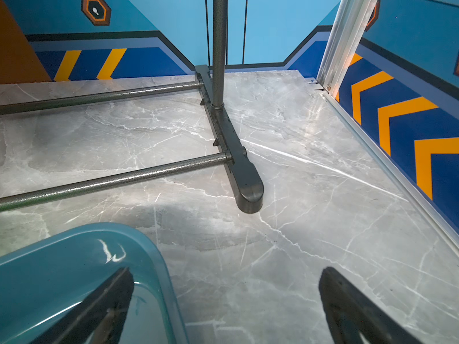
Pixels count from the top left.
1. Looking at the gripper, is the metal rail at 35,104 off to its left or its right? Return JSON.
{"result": "left"}
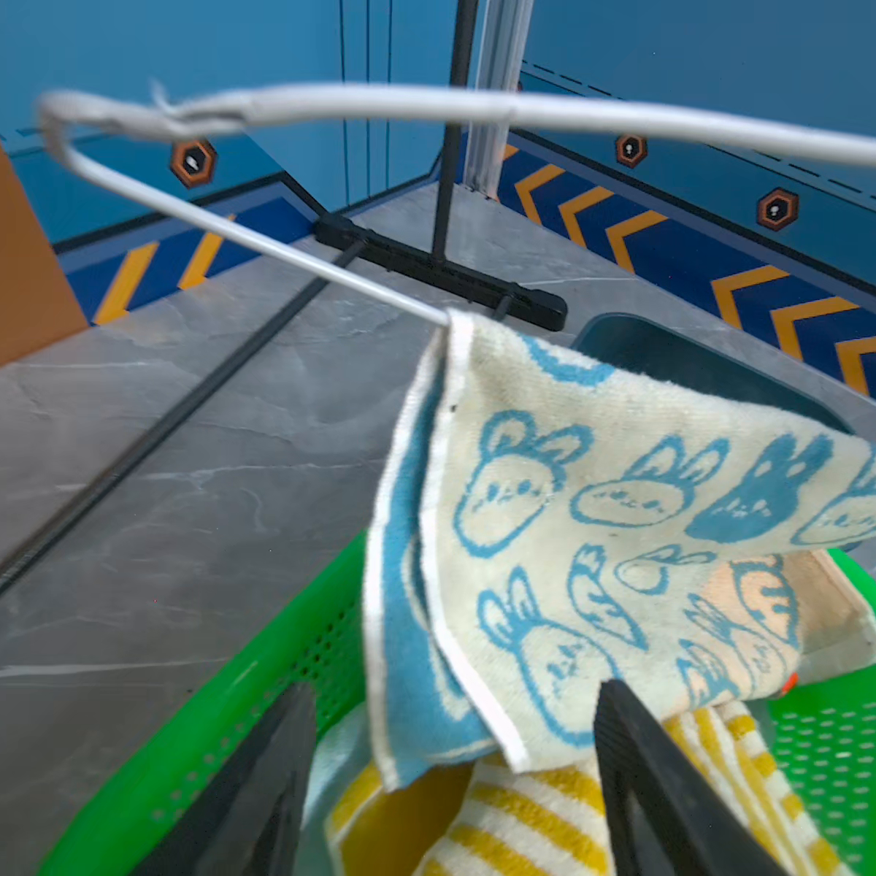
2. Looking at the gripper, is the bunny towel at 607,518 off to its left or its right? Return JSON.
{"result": "right"}
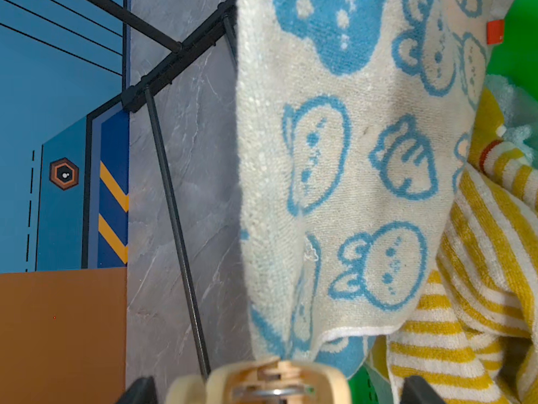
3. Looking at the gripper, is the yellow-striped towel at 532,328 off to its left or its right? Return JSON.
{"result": "right"}
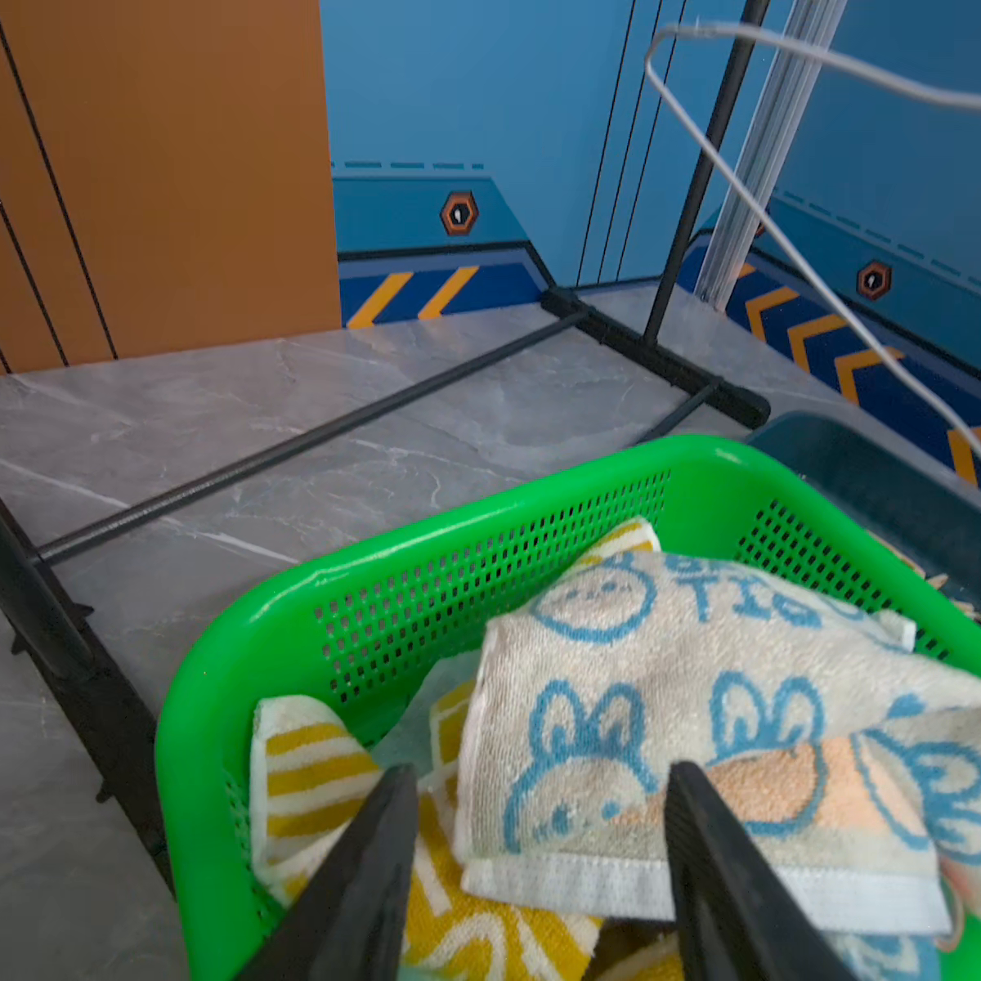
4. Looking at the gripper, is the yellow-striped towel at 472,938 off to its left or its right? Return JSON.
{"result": "left"}
